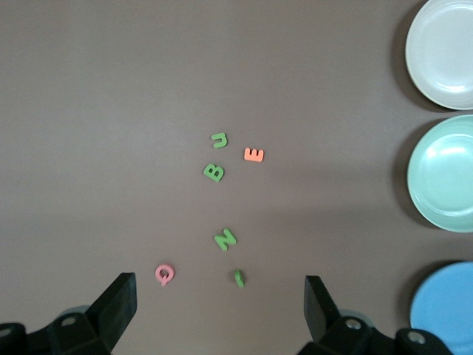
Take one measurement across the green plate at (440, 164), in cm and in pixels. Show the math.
Physical span ~ 17.7 cm
Opposite edges: (440, 123), (440, 227)
Span in the image = 227 - 123 = 104 px
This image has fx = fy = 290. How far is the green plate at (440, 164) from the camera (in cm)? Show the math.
Depth = focal length * physical span / span in the image = 290 * 17.7 / 104 = 49.4 cm
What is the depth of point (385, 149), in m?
0.500
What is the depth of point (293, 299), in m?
0.528
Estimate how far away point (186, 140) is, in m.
0.501
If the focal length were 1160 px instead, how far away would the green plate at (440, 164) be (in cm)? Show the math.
Depth = focal length * physical span / span in the image = 1160 * 17.7 / 104 = 197.4 cm
